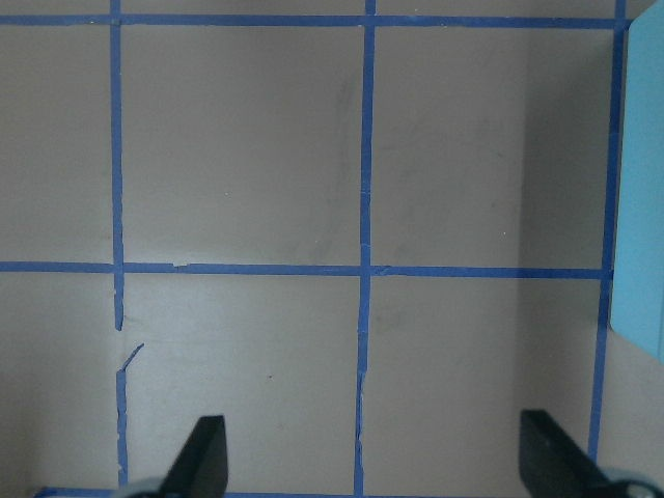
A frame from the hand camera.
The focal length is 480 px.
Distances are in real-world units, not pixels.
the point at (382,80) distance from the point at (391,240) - 0.16 m
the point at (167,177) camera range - 0.48 m
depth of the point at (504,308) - 0.49 m
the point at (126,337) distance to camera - 0.49 m
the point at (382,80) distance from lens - 0.47 m
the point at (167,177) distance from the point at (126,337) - 0.17 m
